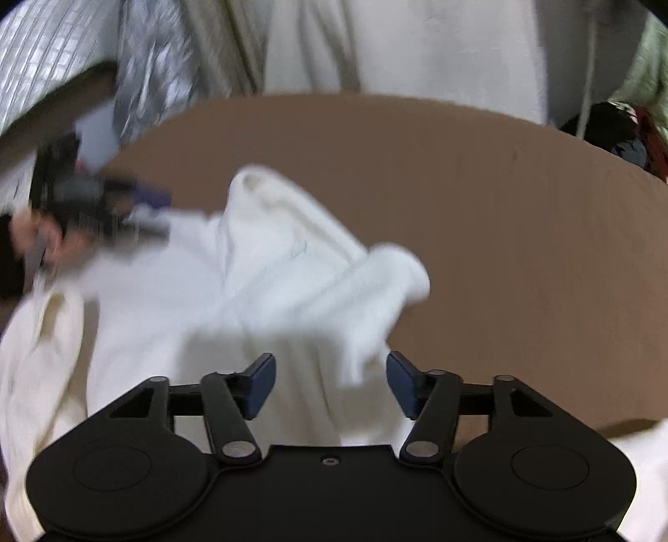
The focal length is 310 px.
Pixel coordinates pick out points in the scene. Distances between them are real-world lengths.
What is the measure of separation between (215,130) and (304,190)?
37.2 centimetres

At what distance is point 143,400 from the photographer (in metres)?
0.077

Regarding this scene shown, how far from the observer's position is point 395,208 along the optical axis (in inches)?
12.44

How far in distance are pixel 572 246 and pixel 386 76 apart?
640 millimetres

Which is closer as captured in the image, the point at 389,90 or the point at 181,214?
the point at 181,214

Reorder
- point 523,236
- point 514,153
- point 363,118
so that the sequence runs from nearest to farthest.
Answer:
point 523,236, point 514,153, point 363,118

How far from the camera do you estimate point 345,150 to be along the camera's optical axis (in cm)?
40.7

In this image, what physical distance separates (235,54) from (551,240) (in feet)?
4.614

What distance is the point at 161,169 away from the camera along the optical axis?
509mm

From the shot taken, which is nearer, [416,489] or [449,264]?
[416,489]

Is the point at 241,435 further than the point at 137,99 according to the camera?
No

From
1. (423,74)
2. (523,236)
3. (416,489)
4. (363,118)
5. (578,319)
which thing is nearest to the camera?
(416,489)

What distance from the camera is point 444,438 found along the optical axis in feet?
0.197

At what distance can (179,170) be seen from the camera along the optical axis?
479 millimetres

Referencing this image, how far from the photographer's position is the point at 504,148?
37.5cm

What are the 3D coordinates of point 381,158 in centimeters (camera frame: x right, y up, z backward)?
(6.8, 16.9, -38.4)

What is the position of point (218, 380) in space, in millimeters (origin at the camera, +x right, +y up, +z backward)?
(-35, -29, -90)

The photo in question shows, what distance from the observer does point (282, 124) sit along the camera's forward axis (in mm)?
512

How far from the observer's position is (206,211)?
37.4cm

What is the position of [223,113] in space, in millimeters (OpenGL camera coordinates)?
(-258, 424, -650)

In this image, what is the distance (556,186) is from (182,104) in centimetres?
130.5

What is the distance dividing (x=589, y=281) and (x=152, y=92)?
1.390m

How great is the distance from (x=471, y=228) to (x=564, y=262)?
0.102 metres
